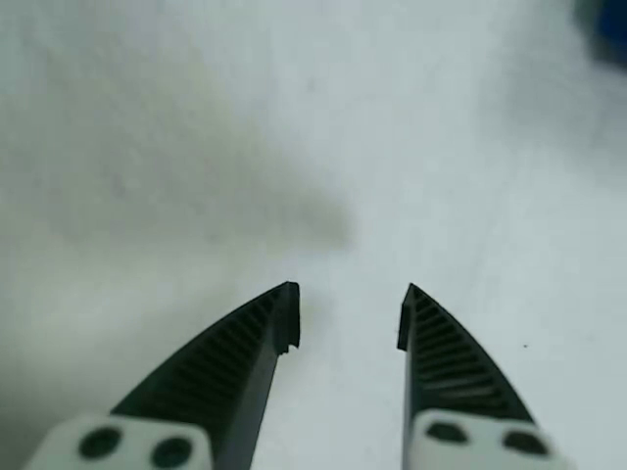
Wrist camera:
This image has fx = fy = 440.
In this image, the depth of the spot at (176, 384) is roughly 89 mm.
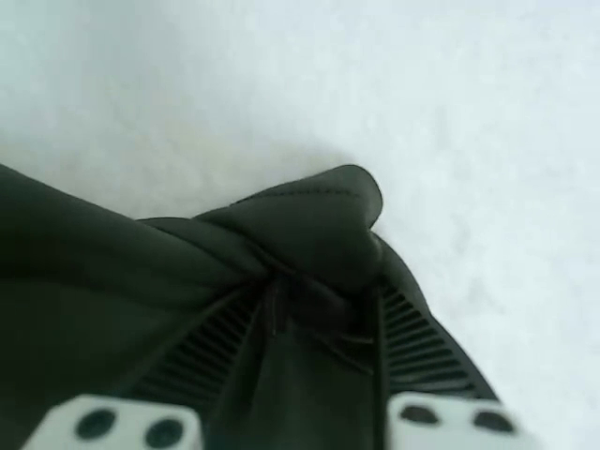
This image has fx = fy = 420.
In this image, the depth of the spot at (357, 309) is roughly 117 mm.
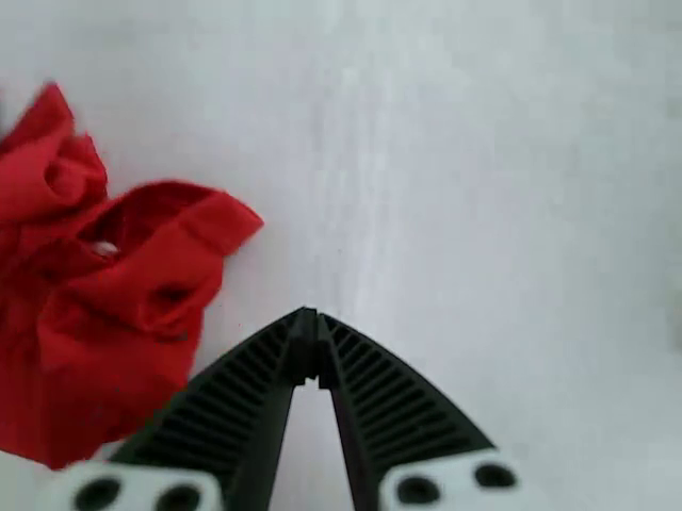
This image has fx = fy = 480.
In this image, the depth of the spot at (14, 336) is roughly 198 mm.
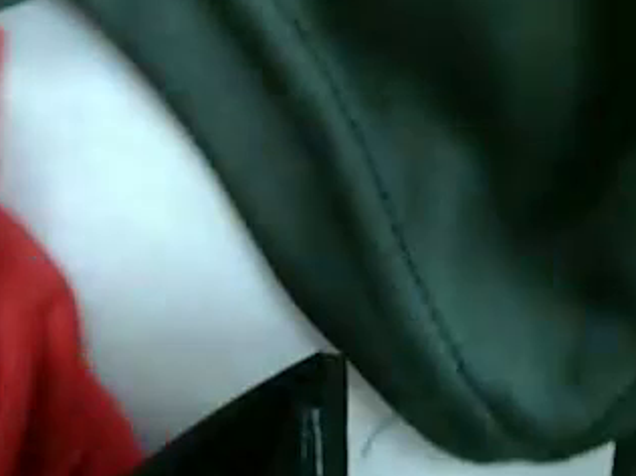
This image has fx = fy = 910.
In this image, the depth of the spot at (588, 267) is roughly 116 mm.
